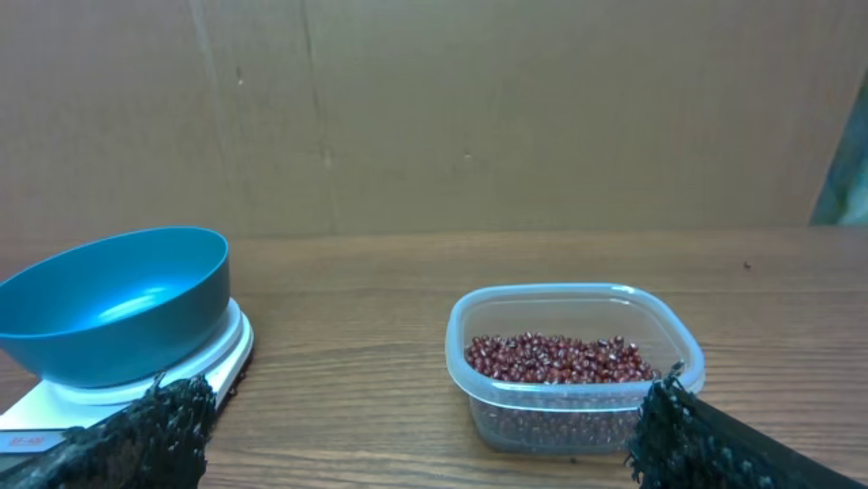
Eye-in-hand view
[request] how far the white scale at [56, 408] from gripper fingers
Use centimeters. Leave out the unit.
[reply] 37.1
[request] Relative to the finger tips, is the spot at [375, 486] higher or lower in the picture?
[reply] lower
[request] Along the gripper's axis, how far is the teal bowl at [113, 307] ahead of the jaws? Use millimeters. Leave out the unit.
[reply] 265
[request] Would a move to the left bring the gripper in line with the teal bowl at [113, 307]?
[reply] yep
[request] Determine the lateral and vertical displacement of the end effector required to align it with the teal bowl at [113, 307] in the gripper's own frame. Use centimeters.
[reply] left: 29.2 and down: 14.9
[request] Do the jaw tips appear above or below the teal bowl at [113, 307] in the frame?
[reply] below
